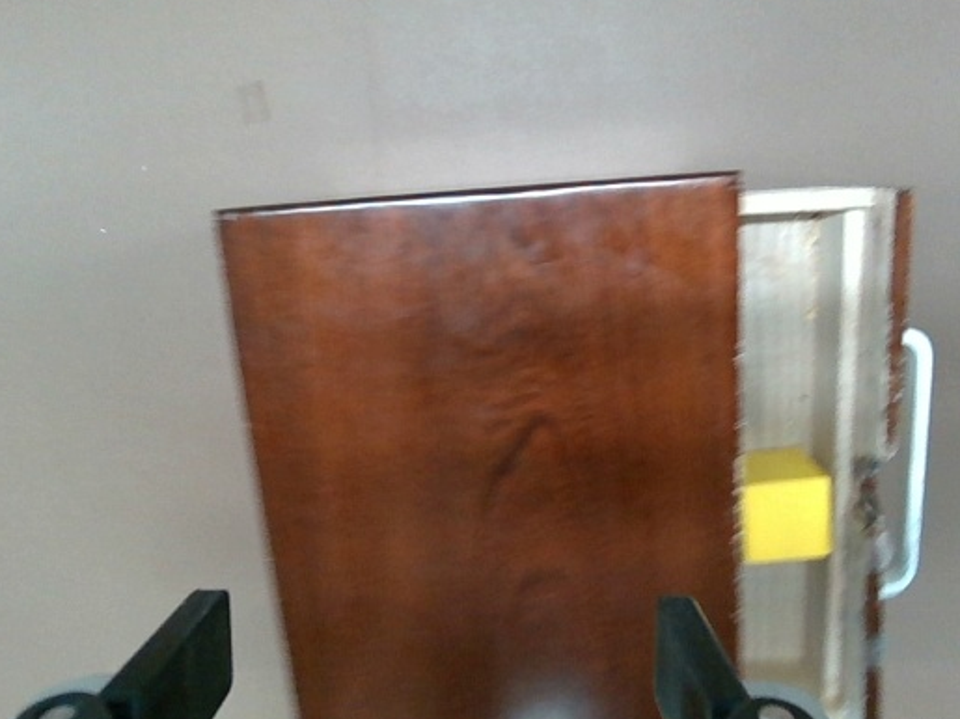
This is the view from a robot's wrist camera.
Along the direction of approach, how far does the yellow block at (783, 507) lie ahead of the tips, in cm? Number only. 24.2
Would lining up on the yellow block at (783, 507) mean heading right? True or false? True
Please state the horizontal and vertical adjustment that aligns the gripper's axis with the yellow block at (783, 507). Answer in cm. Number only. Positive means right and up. [17.7, -5.6]
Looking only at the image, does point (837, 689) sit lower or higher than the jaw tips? Lower
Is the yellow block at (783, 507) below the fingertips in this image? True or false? False
